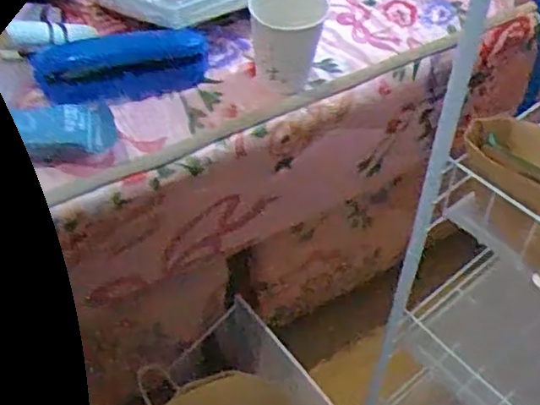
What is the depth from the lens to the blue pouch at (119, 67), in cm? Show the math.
Edge pixels: (33, 74), (208, 60)
Real size across the line of sight ≈ 16.4 cm
Size in the image = √((208 − 33)² + (74 − 60)²) = 176 px
Focal length ≈ 650 px
Distance from the camera = focal length × real size ÷ size in the image = 650 × 16.4 ÷ 176 = 60.6 cm
